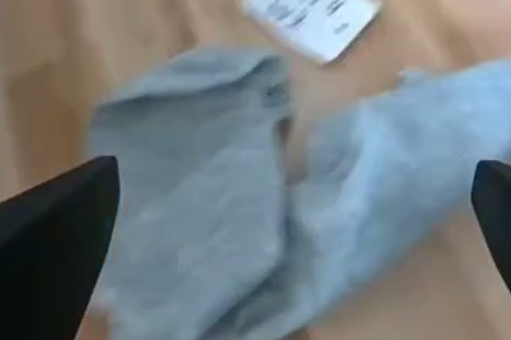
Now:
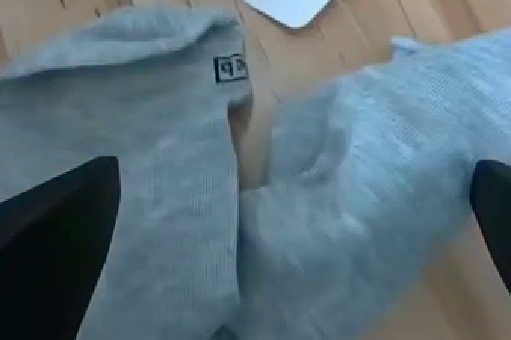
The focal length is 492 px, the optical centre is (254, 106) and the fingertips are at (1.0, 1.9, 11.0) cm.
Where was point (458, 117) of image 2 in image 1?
[449, 128]
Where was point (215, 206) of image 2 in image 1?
[265, 194]
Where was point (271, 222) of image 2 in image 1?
[306, 206]
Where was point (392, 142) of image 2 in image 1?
[395, 149]
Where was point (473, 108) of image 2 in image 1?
[461, 121]
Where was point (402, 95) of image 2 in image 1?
[405, 114]
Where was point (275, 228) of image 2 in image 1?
[312, 212]
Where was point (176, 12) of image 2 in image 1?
[232, 52]
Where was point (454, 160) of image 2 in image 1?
[444, 161]
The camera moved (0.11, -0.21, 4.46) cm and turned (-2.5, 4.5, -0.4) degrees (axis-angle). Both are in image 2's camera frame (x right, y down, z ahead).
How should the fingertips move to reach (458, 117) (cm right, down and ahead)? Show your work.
Match in image 1: (449, 128)
Lens distortion: small
Corrected for the turn = (449, 128) rotated by (2.5, -4.5, 0.4) degrees = (405, 107)
Parallax in x = 405 - 458 = -53 px
Pixels from centre = 405 - 254 = 151 px
Depth = (focal length · move right - pixels from centre · move ahead) / parallax = (492 · 0.11 - 151 · 4.46) / (-53) = (54.12 - 673.46) / (-53) = -619.34 / (-53) = 11.7 cm
Right of the camera = (x - centre x) · depth / focal length = (458 - 254) · 11.7 / 492 = 4.9 cm
Down from the camera = (y - centre y) · depth / focal length = (117 - 106) · 11.7 / 492 = 0.3 cm
From the fingertips = (right, down, depth) - fingertips = (4.9, 0.3, 11.7) - (1.0, 1.9, 11.0) = (3.9, -1.6, 0.7) cm
Would closing now pinch that exact spot? maybe
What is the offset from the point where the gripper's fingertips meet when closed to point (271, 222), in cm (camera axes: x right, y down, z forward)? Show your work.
Match in image 1: (306, 206)
Lens distortion: small
Corrected for the turn = (306, 206) rotated by (2.5, -4.5, 0.4) degrees = (266, 184)
Parallax in y = 184 - 222 = -38 px
Pixels from centre = 184 - 106 = 78 px
Depth = (focal length · move down - pixels from centre · move ahead) / parallax = (492 · (-0.21) - 78 · 4.46) / (-38) = (-103.32 - 347.88) / (-38) = -451.2 / (-38) = 11.9 cm
Right of the camera = (x - centre x) · depth / focal length = (271 - 254) · 11.9 / 492 = 0.4 cm
Down from the camera = (y - centre y) · depth / focal length = (222 - 106) · 11.9 / 492 = 2.8 cm
From the fingertips = (right, down, depth) - fingertips = (0.4, 2.8, 11.9) - (1.0, 1.9, 11.0) = (-0.6, 0.9, 0.9) cm
Would closing now pinch that exact spot? maybe
